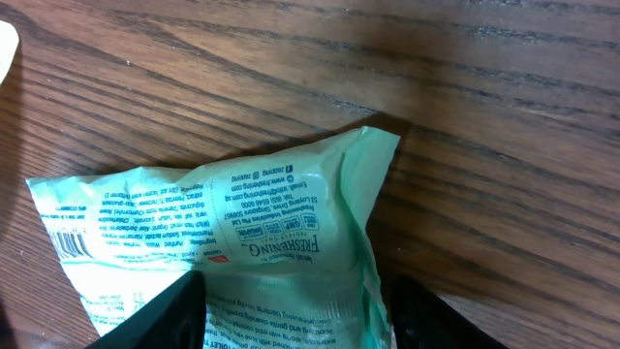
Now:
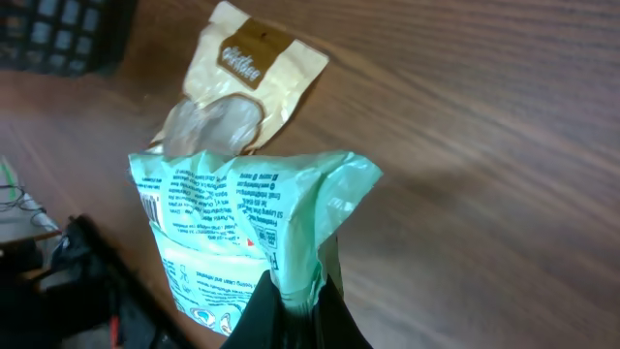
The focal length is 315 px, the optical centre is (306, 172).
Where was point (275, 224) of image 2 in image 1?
moved
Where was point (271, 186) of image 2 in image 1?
moved
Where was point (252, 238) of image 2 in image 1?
moved
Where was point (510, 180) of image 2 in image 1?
[491, 265]
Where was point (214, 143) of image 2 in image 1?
out of view
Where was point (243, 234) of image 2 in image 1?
moved
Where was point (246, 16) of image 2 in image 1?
out of view
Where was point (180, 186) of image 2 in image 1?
moved
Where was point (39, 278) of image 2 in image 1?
out of view
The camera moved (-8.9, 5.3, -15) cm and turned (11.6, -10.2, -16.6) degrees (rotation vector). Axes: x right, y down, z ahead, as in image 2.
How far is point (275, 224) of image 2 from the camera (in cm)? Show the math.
Same point in image 1: it moved, so can't triangulate
Estimated depth ≈ 8.0 cm
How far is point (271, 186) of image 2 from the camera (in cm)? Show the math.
Same point in image 1: it moved, so can't triangulate
Estimated depth ≈ 8.4 cm
